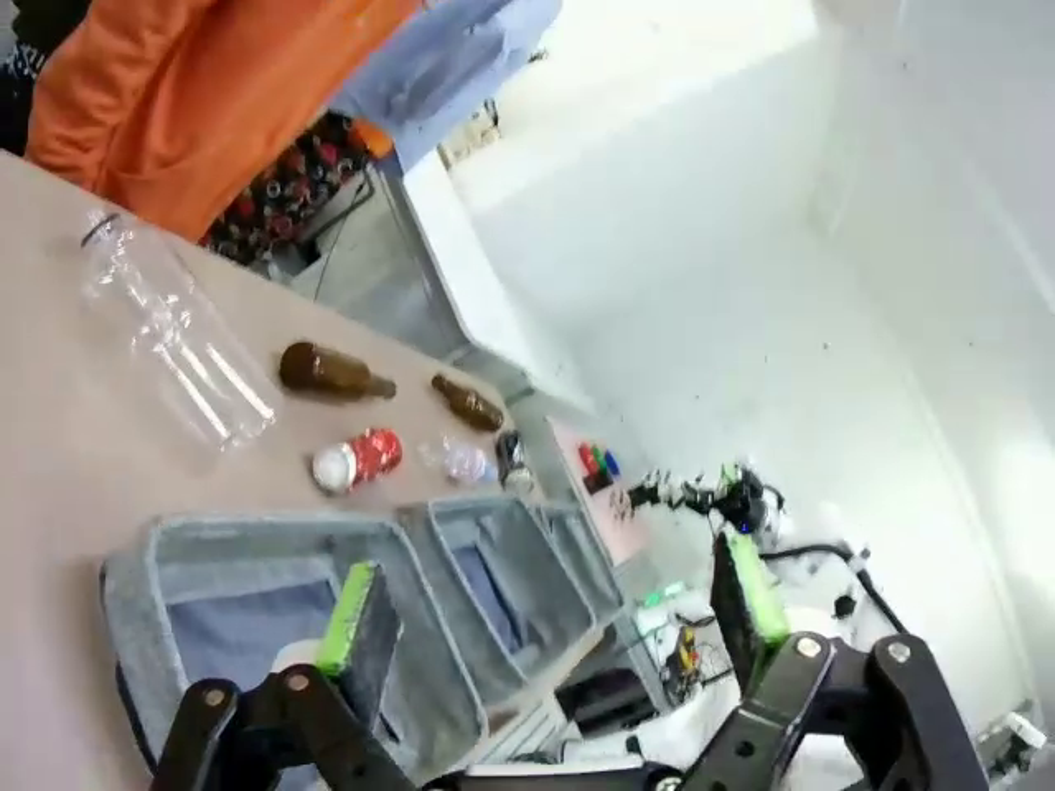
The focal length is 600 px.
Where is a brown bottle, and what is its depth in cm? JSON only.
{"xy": [309, 369], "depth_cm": 60.3}
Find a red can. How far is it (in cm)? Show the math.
Location: (371, 454)
Endpoints: (348, 440), (367, 482)
Span in the image = sqrt((367 - 348)^2 + (482 - 440)^2) = 46 px
Actual span: about 5.0 cm
Depth = focal length * actual span / span in the image = 600 * 5.0 / 46 = 65.2 cm
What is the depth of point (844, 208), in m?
2.888
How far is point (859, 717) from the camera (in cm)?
8.6
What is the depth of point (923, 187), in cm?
204.5
